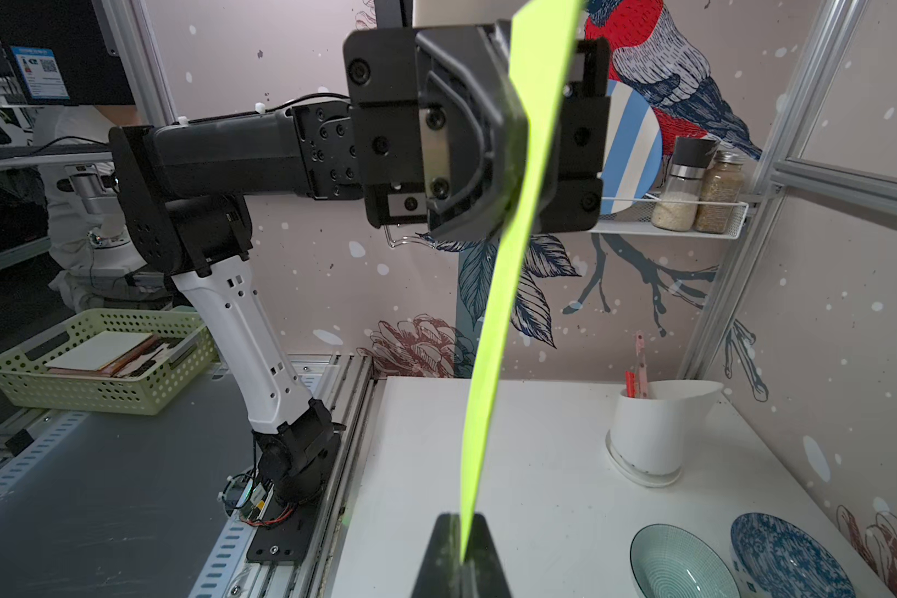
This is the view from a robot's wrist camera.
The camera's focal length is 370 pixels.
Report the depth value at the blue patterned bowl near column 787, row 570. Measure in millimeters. 470 millimeters
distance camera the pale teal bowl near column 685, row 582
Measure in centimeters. 44 centimeters
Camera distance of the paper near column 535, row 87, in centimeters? 7 centimeters
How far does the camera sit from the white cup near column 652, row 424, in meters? 0.53 meters
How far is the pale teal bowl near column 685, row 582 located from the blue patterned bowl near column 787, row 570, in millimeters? 151 millimeters
